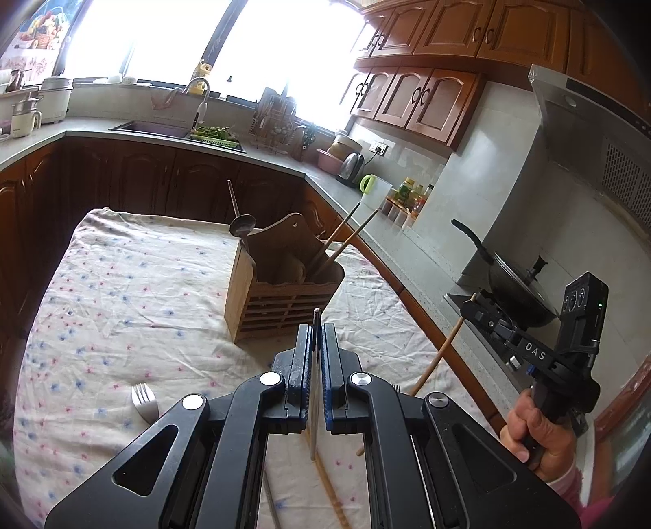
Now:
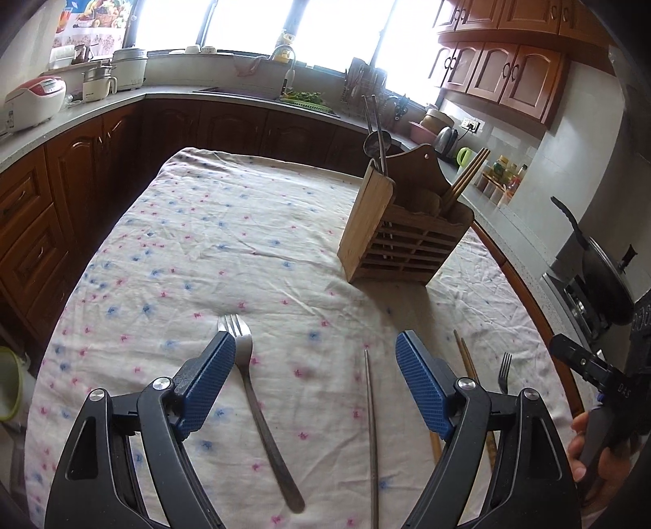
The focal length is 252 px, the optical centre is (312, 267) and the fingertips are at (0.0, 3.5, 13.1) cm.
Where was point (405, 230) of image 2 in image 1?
[273, 299]
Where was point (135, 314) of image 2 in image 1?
[71, 389]
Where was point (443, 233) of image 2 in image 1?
[312, 294]
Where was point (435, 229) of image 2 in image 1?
[303, 293]
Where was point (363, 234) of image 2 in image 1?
[237, 306]
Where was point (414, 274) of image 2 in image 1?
[294, 328]
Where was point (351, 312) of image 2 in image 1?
[236, 371]
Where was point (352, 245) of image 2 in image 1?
[232, 312]
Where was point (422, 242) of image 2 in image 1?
[292, 304]
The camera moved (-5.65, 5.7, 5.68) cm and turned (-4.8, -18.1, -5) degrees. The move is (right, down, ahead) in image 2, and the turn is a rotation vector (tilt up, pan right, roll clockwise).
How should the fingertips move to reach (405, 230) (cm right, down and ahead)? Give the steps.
Same point in image 1: (273, 299)
Lens distortion: too large to triangulate
Depth by eye ≈ 27.2 cm
Right of the camera ≈ 10.5 cm
Down from the camera ≈ -4.2 cm
Offset = (right, down, depth) - fingertips = (10.5, -4.2, 27.2) - (0.0, 3.5, 13.1) = (10.5, -7.7, 14.1) cm
Between the fingers? no
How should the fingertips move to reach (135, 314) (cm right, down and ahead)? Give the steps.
Same point in image 1: (71, 389)
Lens distortion: too large to triangulate
Depth by eye ≈ 19.3 cm
Right of the camera ≈ -16.9 cm
Down from the camera ≈ 4.5 cm
Offset = (right, down, depth) - fingertips = (-16.9, 4.5, 19.3) - (0.0, 3.5, 13.1) = (-16.9, 1.0, 6.2) cm
Between the fingers? no
